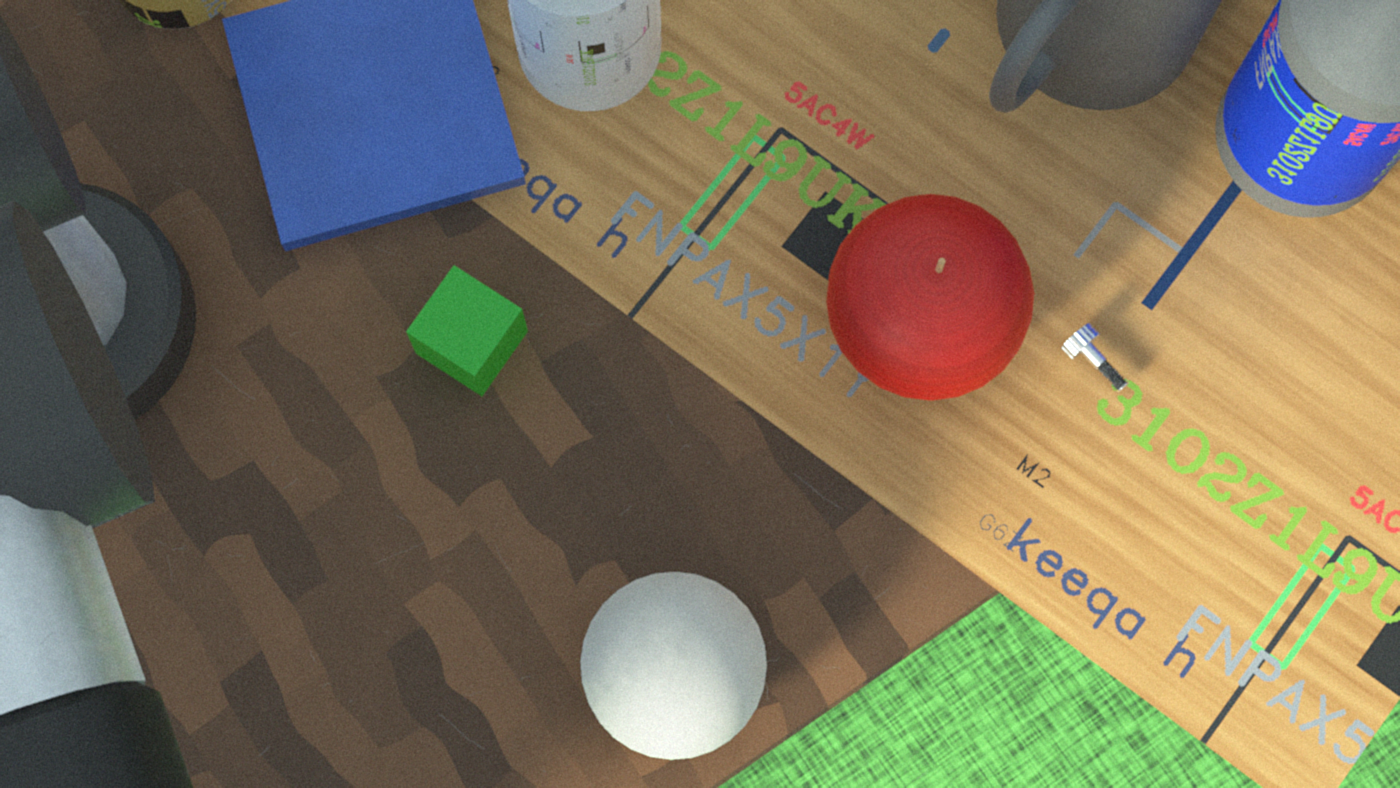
Need depth of the bolt located at (1093, 355) from the camera. Tell me briefly.
Answer: Maybe 89.8 cm.
What is the distance between the surface at (170, 713) and the tile located at (370, 111), measured point to point? Tell me briefly.
Answer: ~24.4 cm
distance from camera to the ball located at (673, 665)? Tell me briefly.
Answer: That's 81.3 cm.
I'd like the distance from the camera to the tile located at (370, 111). Tell me briefly.
Answer: That's 92.3 cm.
